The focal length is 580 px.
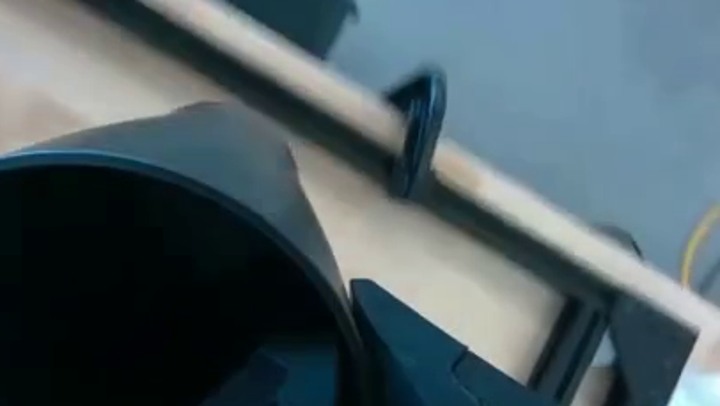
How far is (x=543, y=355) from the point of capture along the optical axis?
0.374m

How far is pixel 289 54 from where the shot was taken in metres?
0.343

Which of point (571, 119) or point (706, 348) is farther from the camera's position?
point (571, 119)

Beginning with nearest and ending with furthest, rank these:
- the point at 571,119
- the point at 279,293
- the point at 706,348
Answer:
the point at 279,293
the point at 706,348
the point at 571,119

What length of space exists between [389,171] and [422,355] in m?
0.271

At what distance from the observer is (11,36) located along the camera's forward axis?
30.4cm

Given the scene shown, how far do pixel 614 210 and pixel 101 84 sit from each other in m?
1.320

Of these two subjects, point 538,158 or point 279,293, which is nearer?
point 279,293

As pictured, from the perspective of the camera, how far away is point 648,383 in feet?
1.235

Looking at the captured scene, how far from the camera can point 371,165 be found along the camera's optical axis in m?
0.343

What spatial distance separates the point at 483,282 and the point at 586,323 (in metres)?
0.067

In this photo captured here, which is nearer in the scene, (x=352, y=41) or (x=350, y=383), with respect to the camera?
(x=350, y=383)

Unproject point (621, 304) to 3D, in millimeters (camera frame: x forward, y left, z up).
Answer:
(377, -163, -64)

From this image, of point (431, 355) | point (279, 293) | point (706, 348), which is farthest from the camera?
point (706, 348)

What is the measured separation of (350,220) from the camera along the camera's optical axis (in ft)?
1.146

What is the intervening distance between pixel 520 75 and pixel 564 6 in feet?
0.698

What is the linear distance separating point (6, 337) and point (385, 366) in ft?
0.285

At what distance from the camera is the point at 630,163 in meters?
1.427

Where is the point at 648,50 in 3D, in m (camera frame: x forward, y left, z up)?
(1.464, -0.694, 0.370)

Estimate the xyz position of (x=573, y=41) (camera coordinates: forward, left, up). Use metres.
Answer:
(1.408, -0.499, 0.380)

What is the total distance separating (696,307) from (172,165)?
0.424 meters

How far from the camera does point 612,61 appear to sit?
56.51 inches

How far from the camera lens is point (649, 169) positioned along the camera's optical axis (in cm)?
144.1
